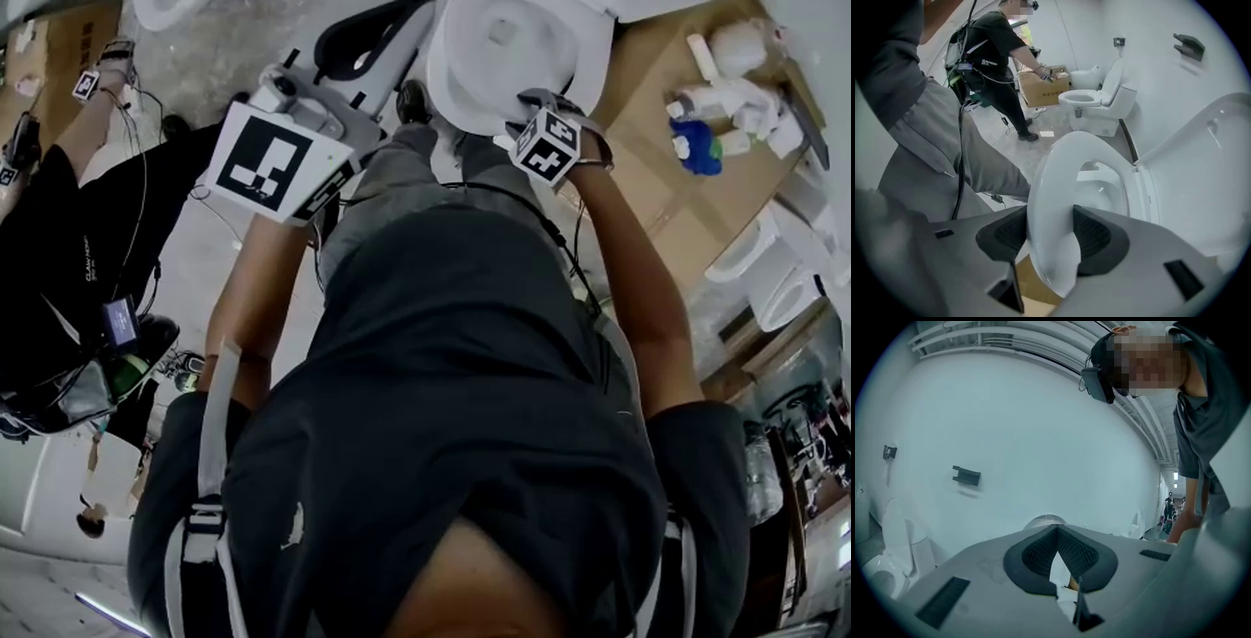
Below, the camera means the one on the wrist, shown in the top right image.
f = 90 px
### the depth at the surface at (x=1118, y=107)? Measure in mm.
Around 694 mm.

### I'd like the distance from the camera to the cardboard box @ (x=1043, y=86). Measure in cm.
Approximately 137 cm.

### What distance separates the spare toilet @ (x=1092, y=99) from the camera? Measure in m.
It's about 0.84 m away.

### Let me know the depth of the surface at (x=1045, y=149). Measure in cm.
The camera is 111 cm from the surface at (x=1045, y=149).

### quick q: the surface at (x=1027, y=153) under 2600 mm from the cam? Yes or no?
yes

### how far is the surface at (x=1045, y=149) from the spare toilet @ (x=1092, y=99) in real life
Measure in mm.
I'd say 768 mm.

